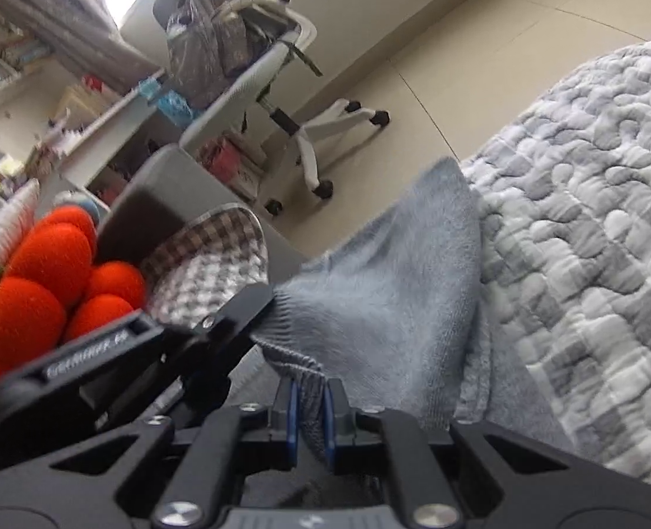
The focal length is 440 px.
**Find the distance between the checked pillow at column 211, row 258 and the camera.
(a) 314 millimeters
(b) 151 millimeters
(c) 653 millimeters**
c

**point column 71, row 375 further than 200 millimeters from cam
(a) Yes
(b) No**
b

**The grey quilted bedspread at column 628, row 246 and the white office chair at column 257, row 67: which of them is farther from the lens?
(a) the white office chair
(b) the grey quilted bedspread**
a

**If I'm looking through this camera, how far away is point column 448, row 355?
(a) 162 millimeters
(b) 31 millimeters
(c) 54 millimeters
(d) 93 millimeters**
a

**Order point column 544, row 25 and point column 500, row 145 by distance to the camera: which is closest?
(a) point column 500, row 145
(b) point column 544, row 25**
a

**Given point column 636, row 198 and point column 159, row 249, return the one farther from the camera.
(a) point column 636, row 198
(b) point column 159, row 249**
b

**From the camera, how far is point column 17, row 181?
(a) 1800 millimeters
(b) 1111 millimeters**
b

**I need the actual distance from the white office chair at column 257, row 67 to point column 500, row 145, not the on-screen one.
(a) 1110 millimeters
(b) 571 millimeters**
a

